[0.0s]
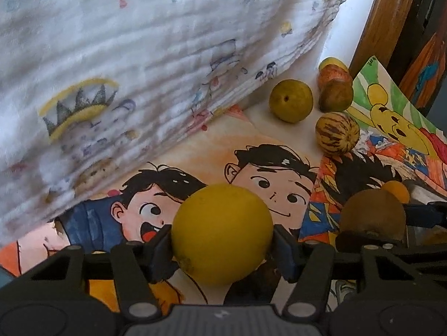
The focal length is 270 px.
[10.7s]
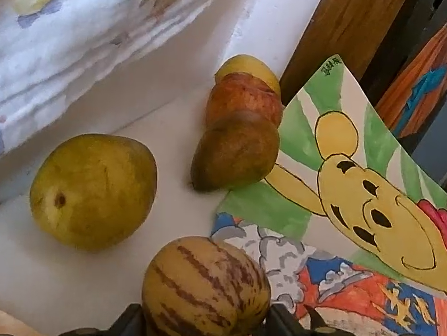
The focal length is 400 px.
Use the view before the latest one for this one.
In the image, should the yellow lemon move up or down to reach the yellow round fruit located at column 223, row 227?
down

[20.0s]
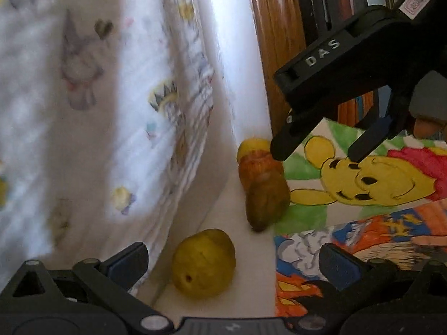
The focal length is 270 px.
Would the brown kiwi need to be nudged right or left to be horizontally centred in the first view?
left

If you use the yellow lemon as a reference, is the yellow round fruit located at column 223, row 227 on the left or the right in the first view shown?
left

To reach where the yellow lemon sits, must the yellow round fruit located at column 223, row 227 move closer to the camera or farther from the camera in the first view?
farther

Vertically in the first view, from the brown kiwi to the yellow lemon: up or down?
up

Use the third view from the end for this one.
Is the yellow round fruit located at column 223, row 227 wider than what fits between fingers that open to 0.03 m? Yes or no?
yes

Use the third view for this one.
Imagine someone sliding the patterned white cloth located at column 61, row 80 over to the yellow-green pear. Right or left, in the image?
right

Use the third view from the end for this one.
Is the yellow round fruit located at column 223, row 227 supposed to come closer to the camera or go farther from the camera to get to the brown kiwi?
farther

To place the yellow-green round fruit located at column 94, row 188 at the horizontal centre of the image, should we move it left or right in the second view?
right

